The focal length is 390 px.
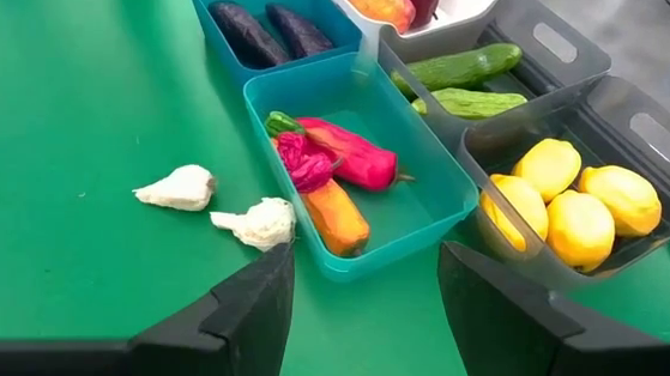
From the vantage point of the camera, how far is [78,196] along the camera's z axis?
33.1 cm

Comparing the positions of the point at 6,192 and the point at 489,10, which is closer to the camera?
the point at 6,192

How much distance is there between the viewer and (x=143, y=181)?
346 millimetres

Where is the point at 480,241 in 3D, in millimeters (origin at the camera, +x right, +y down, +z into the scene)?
(118, 43, 316)

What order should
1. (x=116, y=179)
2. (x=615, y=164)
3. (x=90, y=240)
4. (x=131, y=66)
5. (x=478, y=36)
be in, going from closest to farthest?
1. (x=90, y=240)
2. (x=116, y=179)
3. (x=615, y=164)
4. (x=131, y=66)
5. (x=478, y=36)

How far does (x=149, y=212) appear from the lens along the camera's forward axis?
0.33 metres

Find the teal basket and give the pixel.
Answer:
[435,222]

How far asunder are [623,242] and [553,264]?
0.417ft

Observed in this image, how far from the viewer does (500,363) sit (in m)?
0.08

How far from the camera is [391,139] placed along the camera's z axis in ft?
1.21

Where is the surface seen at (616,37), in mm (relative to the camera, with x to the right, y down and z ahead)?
(1392, -743, 1939)

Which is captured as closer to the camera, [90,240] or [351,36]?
[90,240]

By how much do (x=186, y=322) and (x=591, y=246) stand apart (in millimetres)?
316

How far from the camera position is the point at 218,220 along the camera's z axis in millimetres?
315

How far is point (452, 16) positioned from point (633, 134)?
0.24m

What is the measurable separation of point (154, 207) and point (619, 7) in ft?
8.60

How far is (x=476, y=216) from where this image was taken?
0.30 m

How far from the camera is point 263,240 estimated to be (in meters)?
0.29
